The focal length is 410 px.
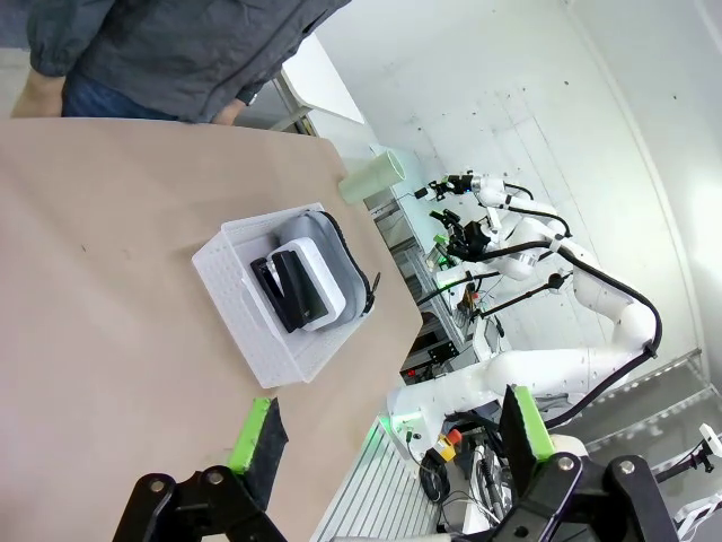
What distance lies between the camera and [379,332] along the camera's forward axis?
34.85 inches

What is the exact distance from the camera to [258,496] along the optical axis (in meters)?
0.102

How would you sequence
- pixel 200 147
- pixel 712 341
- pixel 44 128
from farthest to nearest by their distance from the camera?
1. pixel 712 341
2. pixel 200 147
3. pixel 44 128

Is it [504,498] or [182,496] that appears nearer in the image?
[182,496]

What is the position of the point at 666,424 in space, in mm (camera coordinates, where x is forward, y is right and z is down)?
(2354, 2207, 979)

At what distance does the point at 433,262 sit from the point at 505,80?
169.1cm

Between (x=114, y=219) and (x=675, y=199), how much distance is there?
3144 mm

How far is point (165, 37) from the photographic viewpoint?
42.9 centimetres

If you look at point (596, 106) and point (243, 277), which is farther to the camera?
point (596, 106)

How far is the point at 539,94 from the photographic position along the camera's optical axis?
259.8 centimetres

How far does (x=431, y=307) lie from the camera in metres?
1.998

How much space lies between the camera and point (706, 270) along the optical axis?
7.020ft

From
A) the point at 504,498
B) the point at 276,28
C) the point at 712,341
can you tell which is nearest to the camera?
the point at 276,28

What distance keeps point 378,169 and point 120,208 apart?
2.140ft

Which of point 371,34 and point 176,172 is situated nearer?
point 176,172

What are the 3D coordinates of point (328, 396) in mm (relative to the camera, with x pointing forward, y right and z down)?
(623, -63, 164)

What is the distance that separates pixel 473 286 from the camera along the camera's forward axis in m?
2.214

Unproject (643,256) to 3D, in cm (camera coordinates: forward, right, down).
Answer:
(262.5, 209.7, -26.9)

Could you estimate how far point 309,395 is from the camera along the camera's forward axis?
22.91 inches

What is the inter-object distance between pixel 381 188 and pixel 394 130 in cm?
232.3

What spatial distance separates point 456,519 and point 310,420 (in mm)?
665

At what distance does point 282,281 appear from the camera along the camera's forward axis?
22.52 inches

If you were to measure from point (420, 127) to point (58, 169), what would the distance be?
296.0cm
